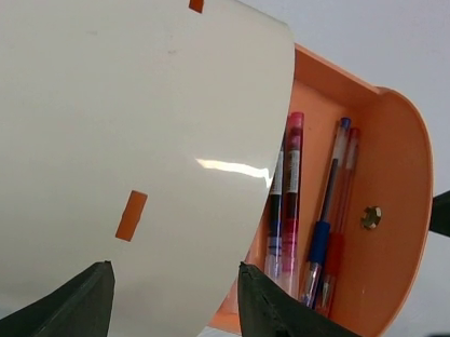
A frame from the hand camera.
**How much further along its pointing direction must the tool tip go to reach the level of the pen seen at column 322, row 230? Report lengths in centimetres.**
9.7 centimetres in the pointing direction.

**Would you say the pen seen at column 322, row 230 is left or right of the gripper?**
For the pen seen at column 322, row 230, it's right.

